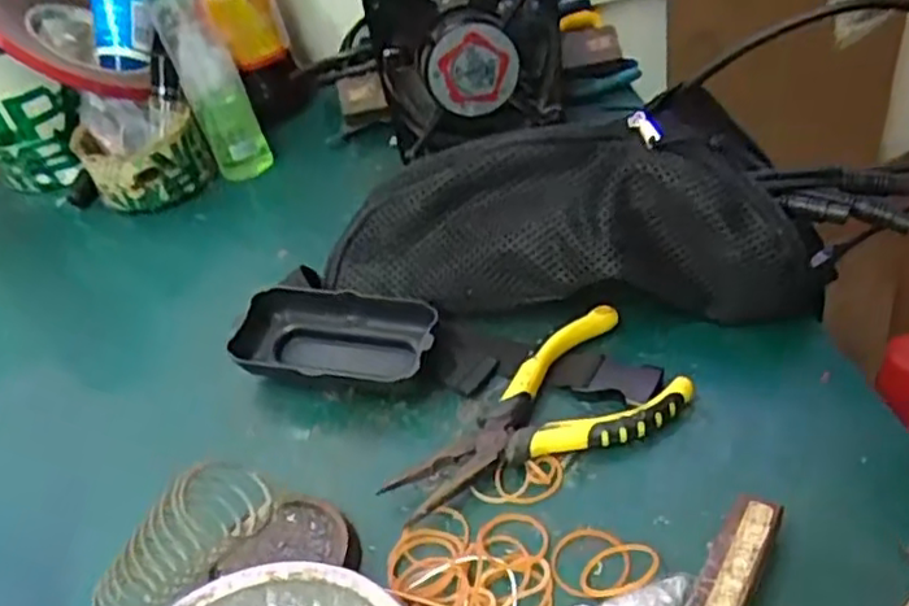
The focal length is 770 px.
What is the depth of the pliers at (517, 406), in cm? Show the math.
Opposite edges: (415, 511), (615, 328)
Real size across the line of sight ≈ 13.1 cm
Size in pixels = √((615 − 415)² + (511 − 328)²) = 271 px
Depth = focal length × real size ÷ size in pixels = 770 × 13.1 ÷ 271 = 37.2 cm
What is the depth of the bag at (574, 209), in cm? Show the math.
Opposite edges: (324, 269), (826, 281)
Real size across the line of sight ≈ 27.3 cm
Size in pixels = √((826 − 324)² + (281 − 269)²) = 502 px
Depth = focal length × real size ÷ size in pixels = 770 × 27.3 ÷ 502 = 41.9 cm
